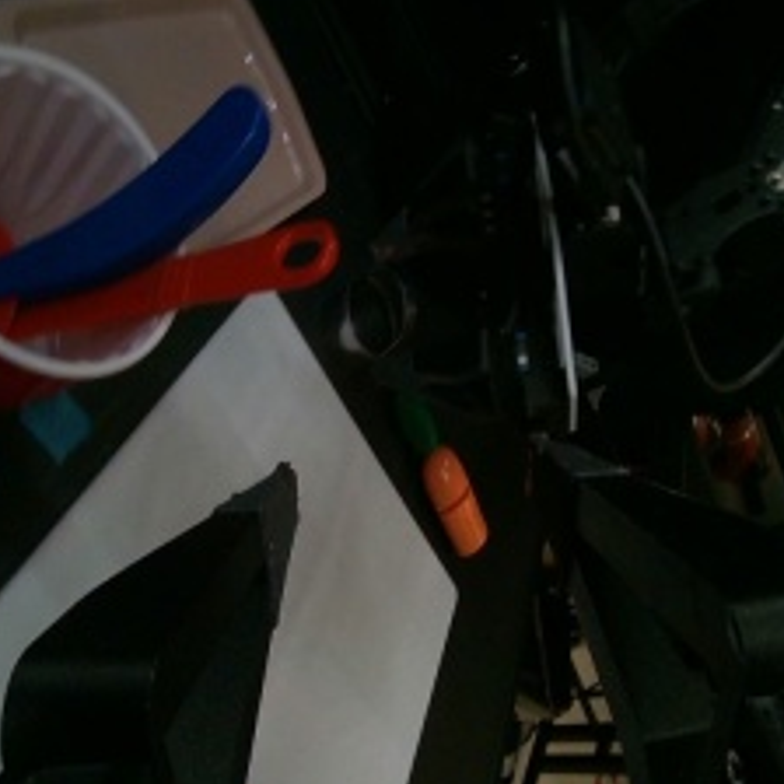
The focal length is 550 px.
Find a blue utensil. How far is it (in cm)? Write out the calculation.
Pixel: (152, 208)
Endpoints: (9, 299), (267, 125)
Size in the image = √((267 − 9)² + (299 − 125)²) = 311 px
True size ≈ 12.7 cm
Depth = focal length × true size ÷ size in the image = 550 × 12.7 ÷ 311 = 22.5 cm
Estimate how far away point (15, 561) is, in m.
0.261
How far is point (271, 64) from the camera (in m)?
0.467
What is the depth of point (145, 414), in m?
0.325
